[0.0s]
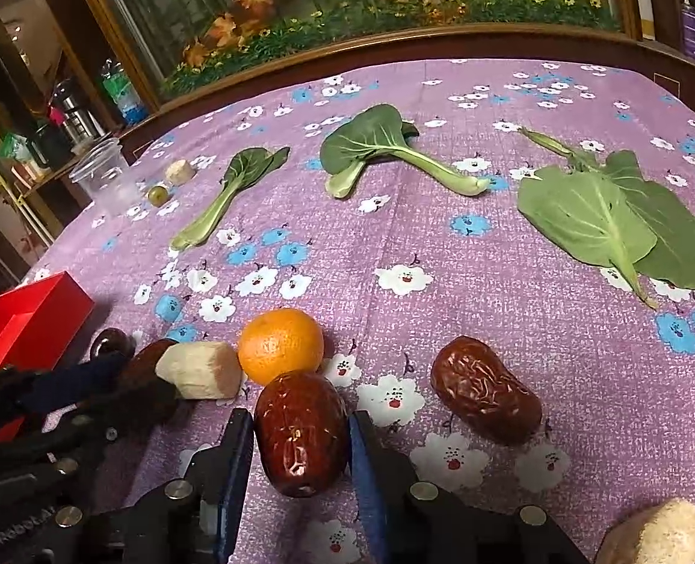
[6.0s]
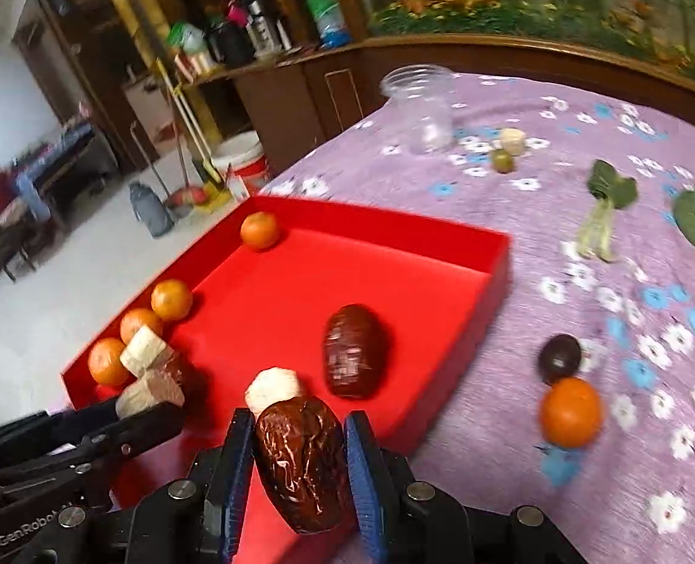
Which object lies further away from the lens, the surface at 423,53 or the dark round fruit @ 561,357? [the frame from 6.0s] the surface at 423,53
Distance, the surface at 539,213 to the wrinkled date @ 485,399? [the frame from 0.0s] about 132 millimetres
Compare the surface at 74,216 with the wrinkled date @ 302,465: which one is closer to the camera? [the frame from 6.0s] the wrinkled date @ 302,465
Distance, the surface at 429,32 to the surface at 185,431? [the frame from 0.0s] about 1204 millimetres
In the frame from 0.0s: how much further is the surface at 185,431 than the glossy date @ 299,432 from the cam about 47 millimetres
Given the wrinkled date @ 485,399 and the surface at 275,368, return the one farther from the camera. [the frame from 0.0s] the surface at 275,368
